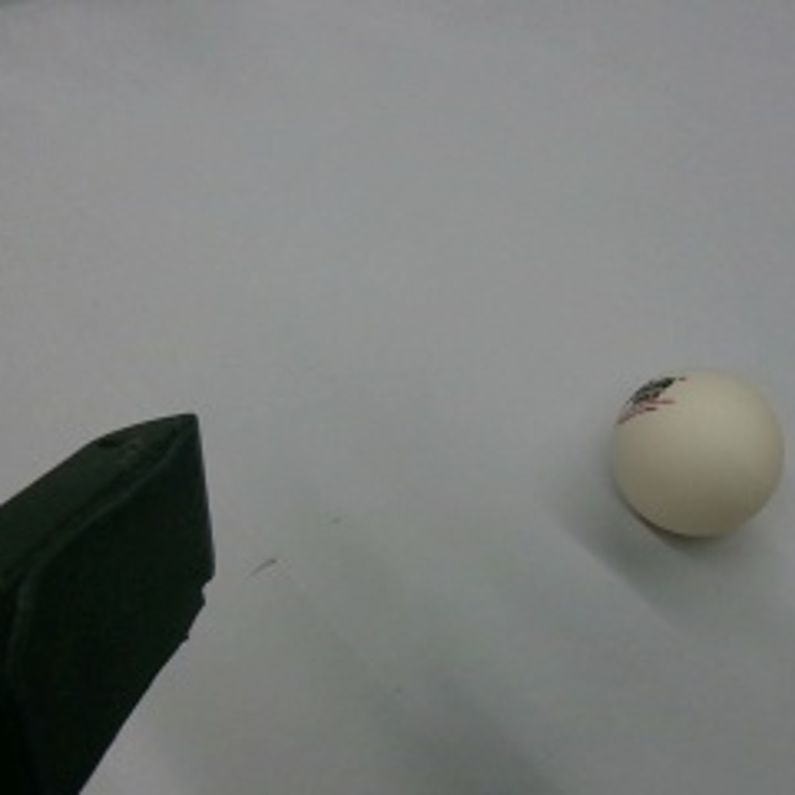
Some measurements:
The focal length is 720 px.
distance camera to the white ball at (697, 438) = 6.2 inches
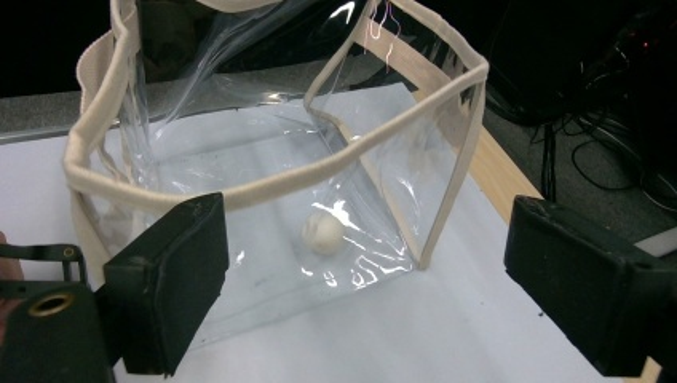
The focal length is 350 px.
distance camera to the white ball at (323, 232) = 14.0 inches
